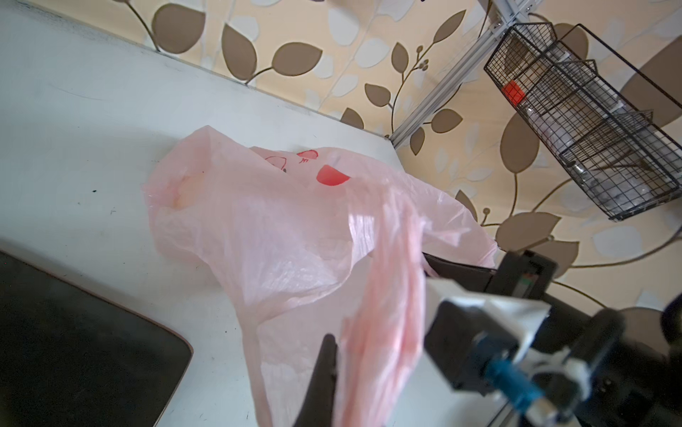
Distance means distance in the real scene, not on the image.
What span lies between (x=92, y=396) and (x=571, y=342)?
35.1cm

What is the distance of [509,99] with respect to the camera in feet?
1.64

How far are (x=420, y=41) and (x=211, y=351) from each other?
2.359 ft

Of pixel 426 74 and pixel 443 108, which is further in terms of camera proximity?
pixel 443 108

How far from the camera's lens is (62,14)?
37.2 centimetres

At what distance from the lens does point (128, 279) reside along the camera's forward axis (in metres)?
0.25

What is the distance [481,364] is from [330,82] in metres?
0.64

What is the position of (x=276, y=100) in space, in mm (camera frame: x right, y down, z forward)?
(-149, -247, 555)

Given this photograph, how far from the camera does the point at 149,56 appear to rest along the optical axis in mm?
410

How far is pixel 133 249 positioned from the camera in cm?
26.5

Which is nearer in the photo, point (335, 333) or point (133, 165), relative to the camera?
point (335, 333)

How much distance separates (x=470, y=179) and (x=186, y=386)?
721 mm

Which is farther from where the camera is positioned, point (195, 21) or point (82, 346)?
point (195, 21)

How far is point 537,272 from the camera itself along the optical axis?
0.515 feet

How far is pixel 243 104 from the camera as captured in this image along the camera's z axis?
486mm

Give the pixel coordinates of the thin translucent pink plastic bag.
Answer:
(258, 221)

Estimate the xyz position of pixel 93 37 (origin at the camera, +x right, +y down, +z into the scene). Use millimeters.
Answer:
(-382, -253, 366)

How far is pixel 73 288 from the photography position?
209 mm
